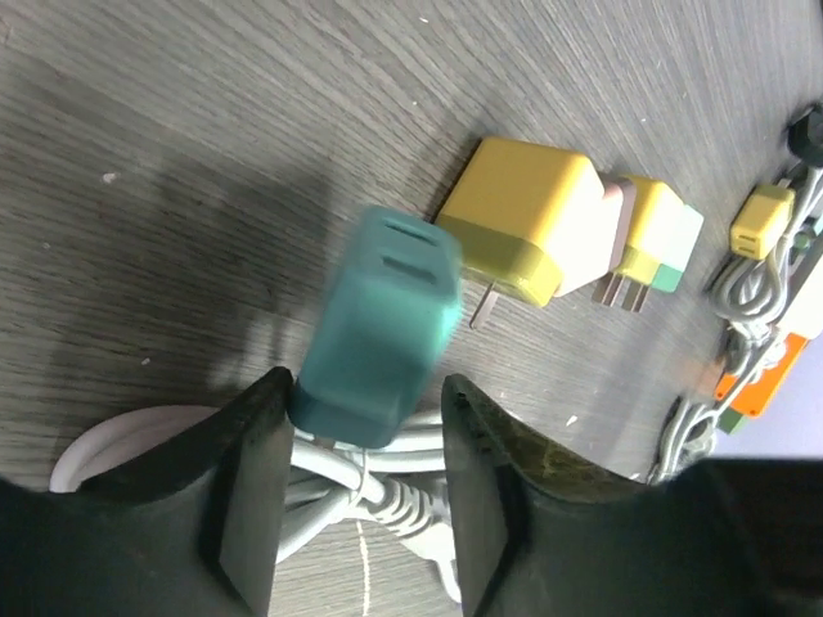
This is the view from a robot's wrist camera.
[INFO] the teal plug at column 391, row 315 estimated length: 5.5 cm
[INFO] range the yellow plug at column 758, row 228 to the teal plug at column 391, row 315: 42.1 cm
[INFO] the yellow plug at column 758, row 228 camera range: 41.6 cm
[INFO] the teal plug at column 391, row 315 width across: 2.6 cm
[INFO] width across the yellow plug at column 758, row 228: 3.6 cm
